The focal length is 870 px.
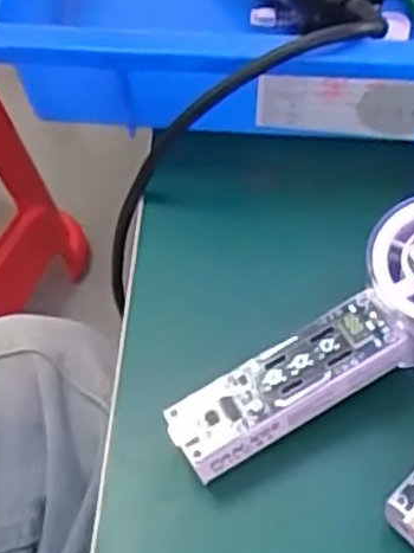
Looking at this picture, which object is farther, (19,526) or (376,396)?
(19,526)

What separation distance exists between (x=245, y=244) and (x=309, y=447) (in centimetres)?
11.5

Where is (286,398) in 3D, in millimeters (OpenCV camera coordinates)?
(30, 45, 327)

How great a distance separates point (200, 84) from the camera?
15.16 inches

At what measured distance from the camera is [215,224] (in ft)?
1.39

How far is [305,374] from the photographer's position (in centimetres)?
32.8

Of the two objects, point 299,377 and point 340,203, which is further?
point 340,203

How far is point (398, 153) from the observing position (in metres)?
0.42

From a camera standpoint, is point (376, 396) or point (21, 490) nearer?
point (376, 396)

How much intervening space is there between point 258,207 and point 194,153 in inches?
1.61

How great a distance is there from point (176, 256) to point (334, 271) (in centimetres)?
7.7

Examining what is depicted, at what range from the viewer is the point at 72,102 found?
41.8 cm

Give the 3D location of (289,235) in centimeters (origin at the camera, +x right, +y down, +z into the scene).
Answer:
(4.0, -2.0, 42.4)

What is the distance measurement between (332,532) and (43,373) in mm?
170

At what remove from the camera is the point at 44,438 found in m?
0.43

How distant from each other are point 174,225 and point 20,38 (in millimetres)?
112

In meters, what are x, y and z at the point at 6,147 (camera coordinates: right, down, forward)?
(-0.262, -0.169, 1.133)

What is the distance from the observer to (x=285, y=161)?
16.69 inches

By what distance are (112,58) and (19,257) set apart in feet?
2.66

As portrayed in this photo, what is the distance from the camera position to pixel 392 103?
0.40m

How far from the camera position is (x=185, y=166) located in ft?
1.37
